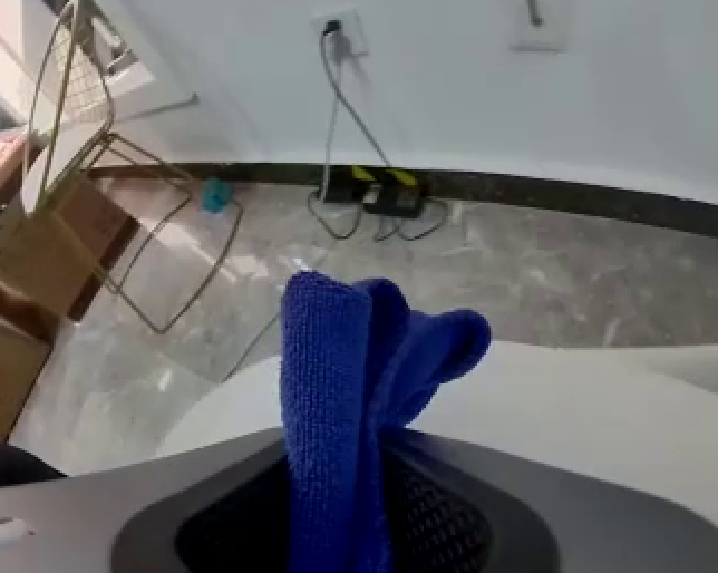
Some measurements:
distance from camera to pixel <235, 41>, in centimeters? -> 60.6
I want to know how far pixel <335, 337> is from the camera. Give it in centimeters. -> 8.4
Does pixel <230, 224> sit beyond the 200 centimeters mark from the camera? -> no
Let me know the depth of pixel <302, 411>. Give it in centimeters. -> 8.2
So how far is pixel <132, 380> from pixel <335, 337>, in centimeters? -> 102.9
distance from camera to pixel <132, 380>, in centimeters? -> 84.6
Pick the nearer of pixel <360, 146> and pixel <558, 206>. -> pixel <558, 206>
